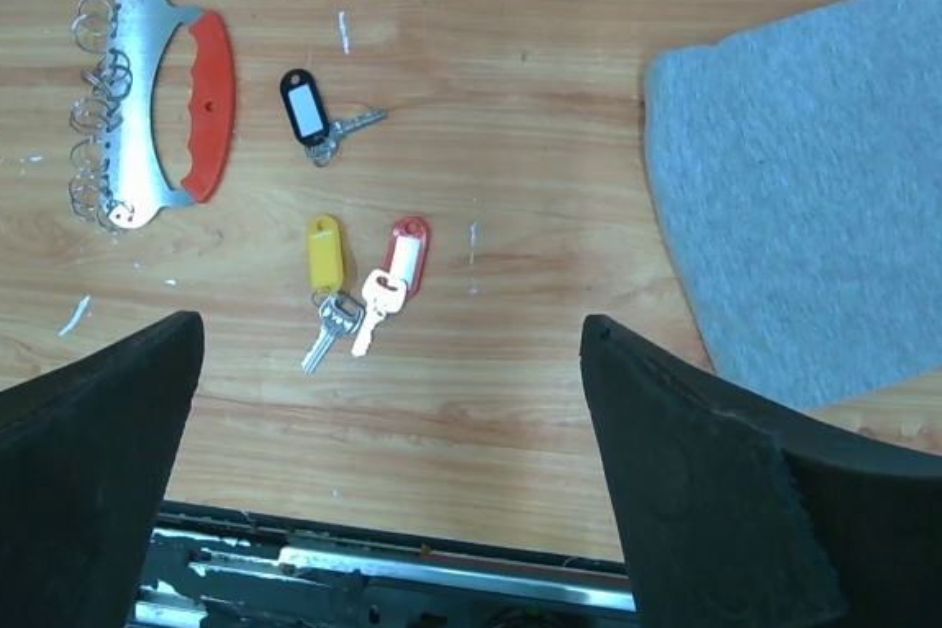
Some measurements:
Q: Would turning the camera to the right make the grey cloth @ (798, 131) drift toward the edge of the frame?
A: no
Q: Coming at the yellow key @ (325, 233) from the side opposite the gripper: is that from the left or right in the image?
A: left
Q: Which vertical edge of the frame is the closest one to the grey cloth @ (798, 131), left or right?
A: right
